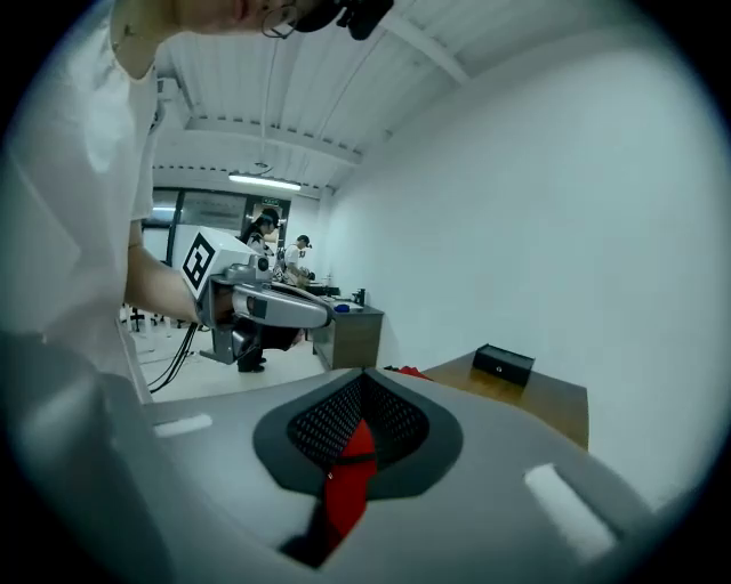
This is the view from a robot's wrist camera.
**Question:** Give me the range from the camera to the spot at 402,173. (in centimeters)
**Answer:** 139.4 centimetres

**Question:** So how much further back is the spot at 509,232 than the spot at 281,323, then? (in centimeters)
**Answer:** 52.3 centimetres

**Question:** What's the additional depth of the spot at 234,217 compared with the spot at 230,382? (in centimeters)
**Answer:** 180.2 centimetres

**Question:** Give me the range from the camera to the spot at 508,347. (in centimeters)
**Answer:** 66.6 centimetres

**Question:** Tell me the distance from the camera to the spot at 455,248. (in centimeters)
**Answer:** 96.4 centimetres

